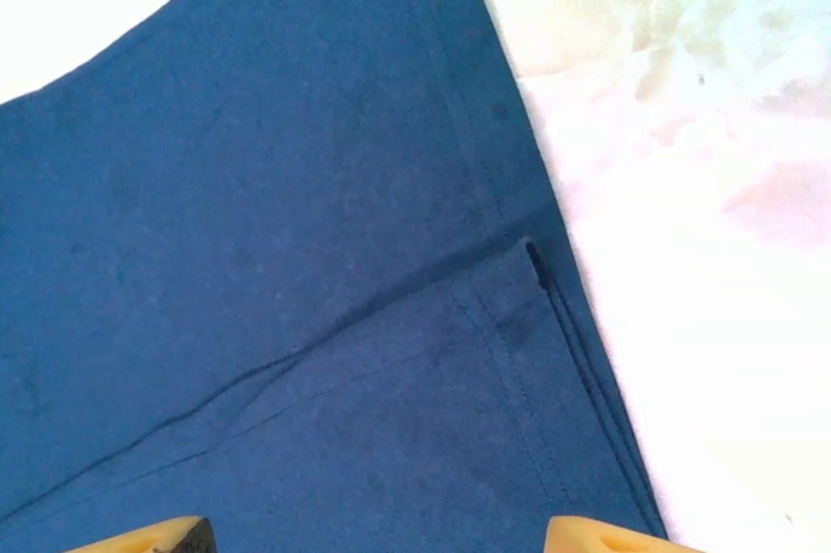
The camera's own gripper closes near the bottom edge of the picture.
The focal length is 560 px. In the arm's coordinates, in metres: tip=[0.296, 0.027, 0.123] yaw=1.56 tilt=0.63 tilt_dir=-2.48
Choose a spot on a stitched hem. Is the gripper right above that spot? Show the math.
Stitched hem: at (531, 398)
Where the gripper would land: (510, 444)
Gap right in the picture ≈ 0.008 m
Gap up in the picture ≈ 0.016 m
Picture right, in the arm's axes = (cos(yaw), sin(yaw)) = (cos(1.56), sin(1.56)) = (0.011, 1.000)
Picture up, in the arm's axes = (-sin(yaw), cos(yaw)) = (-1.000, 0.011)
Move = gap right × picture right + gap up × picture up = 0.008 × (0.011, 1.000) + 0.016 × (-1.000, 0.011) = (-0.016, 0.008) m
New position = tip + move = (0.296, 0.027) + (-0.016, 0.008) = (0.280, 0.035) m
Distance to move = √((-0.016)² + 0.008²) = 0.018 m
Lined up (within 0.02 m)? 0.018 < 0.02, so yes
